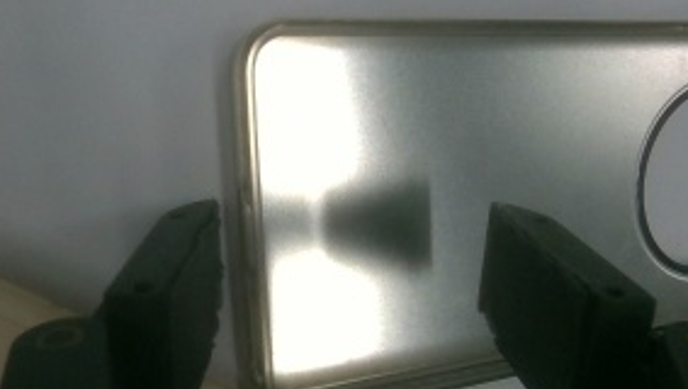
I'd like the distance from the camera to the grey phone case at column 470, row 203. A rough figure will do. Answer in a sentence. From where the picture was taken, the grey phone case at column 470, row 203 is about 5 inches away.
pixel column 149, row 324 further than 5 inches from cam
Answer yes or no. No.
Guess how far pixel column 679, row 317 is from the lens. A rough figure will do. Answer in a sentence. The z-distance from the camera to pixel column 679, row 317 is 6 inches.
